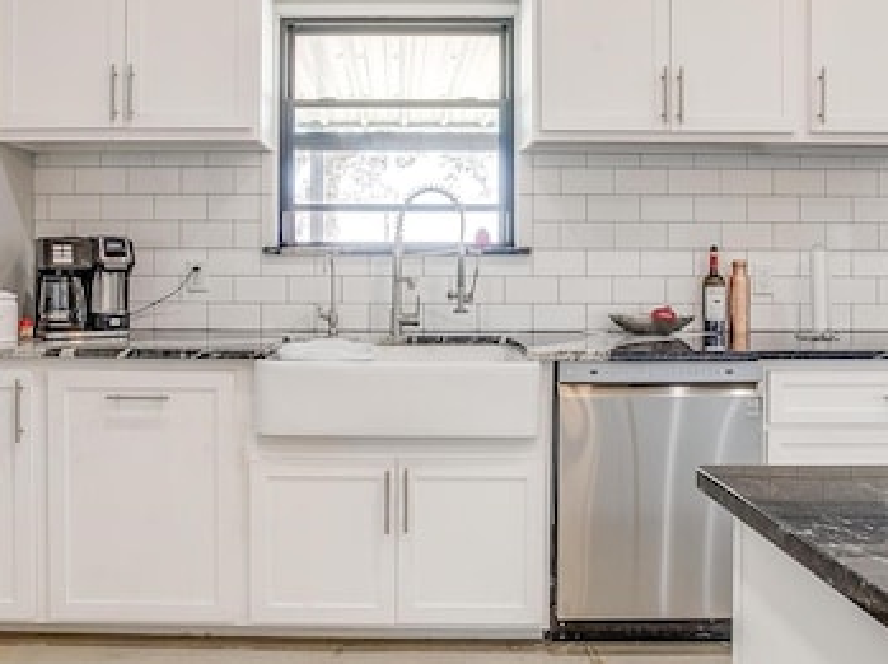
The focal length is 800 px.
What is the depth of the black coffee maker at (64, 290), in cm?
267.0
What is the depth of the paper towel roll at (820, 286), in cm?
283.6
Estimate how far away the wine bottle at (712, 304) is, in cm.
282.7
